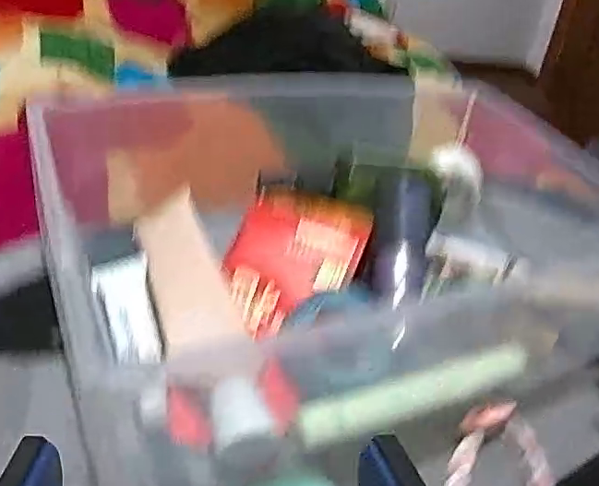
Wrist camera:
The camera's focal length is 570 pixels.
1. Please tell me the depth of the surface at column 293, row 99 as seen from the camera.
about 27.3 centimeters
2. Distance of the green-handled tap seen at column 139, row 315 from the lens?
no green-handled tap in view
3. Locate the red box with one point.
column 295, row 252
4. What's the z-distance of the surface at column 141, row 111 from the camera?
about 24.1 centimeters
